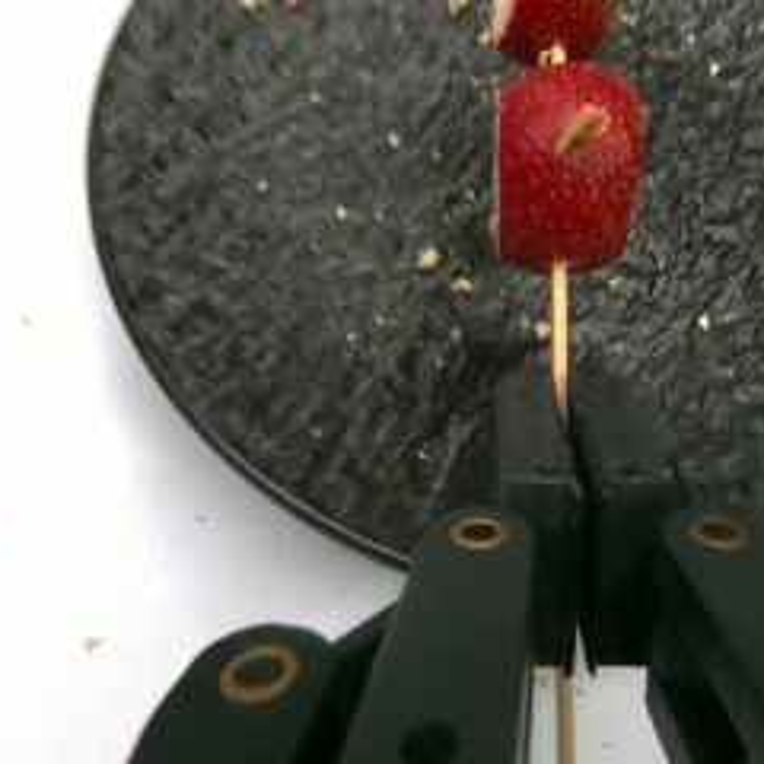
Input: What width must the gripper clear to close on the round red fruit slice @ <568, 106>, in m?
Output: 0.019
